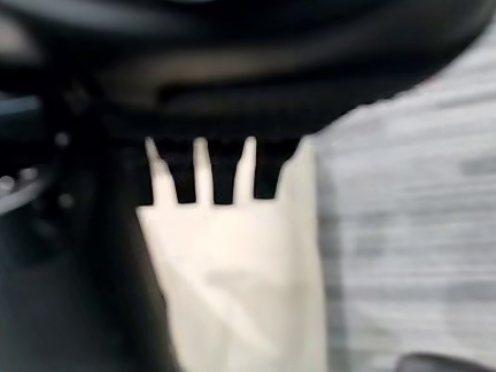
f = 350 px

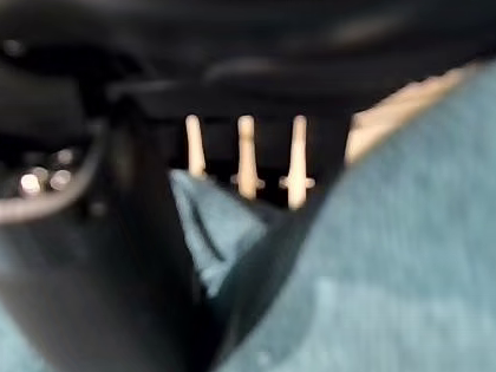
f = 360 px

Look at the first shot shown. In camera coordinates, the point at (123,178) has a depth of 7.6 cm.
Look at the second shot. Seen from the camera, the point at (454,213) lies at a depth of 6.4 cm.
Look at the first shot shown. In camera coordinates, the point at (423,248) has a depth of 60.9 cm.
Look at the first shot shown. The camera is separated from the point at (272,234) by 30.5 cm.
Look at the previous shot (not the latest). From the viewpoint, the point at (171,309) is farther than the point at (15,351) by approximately 19.6 cm.
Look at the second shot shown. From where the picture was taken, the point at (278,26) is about 5.1 cm away.
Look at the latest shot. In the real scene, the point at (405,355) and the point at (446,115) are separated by 4.7 cm, point to point.
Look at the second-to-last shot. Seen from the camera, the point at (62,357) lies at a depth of 6.8 cm.
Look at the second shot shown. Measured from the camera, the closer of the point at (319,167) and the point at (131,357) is the point at (131,357).
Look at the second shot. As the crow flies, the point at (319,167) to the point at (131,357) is 8.1 cm.
